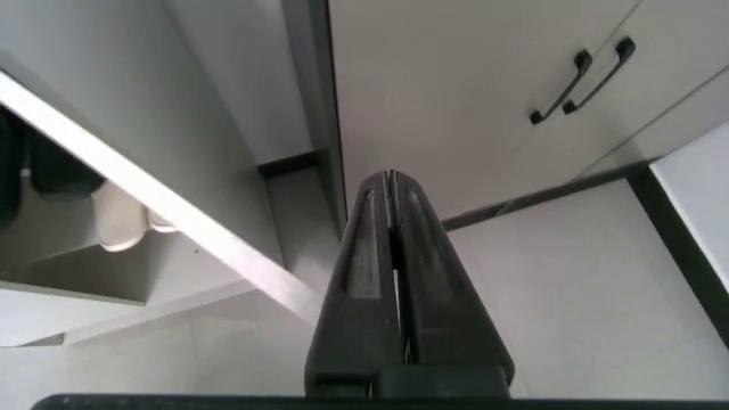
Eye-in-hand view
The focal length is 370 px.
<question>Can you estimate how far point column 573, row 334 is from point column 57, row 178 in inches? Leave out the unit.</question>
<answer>46</answer>
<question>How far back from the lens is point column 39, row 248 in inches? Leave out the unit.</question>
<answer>23</answer>
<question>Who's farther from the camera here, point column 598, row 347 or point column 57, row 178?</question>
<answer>point column 598, row 347</answer>
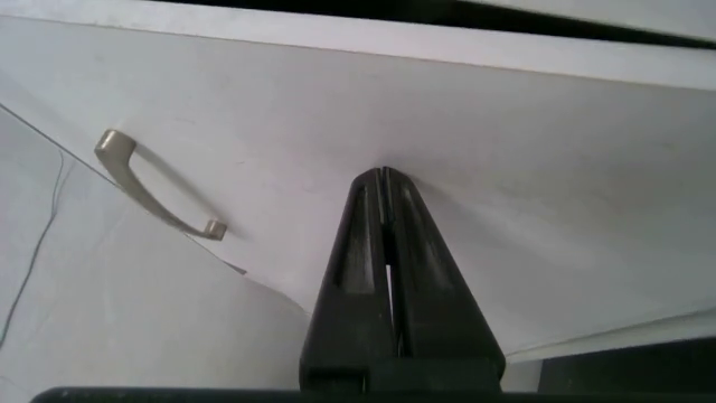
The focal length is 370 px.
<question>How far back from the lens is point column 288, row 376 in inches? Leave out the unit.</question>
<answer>32</answer>
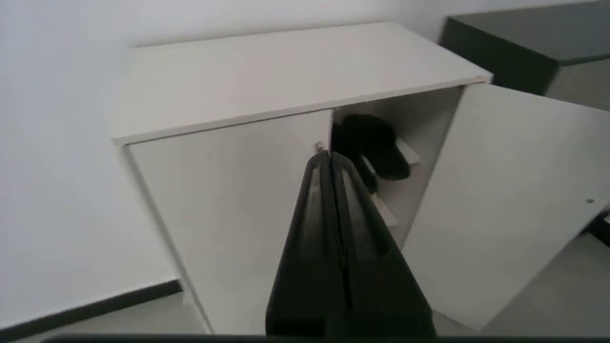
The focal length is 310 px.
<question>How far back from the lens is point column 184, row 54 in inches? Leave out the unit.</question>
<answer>21</answer>
